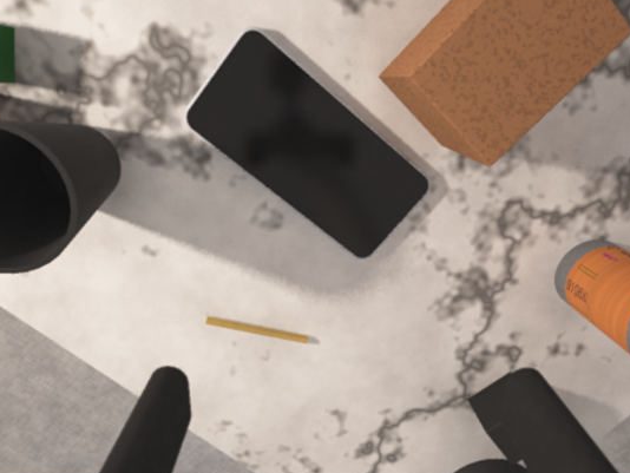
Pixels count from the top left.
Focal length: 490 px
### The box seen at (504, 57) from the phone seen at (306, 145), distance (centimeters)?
12.5

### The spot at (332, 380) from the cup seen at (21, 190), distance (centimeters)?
24.1

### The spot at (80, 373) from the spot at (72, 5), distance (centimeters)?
98.2

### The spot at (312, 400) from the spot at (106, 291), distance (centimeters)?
17.0

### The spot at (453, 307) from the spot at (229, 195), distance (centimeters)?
17.8

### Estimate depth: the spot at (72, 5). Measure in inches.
11.2

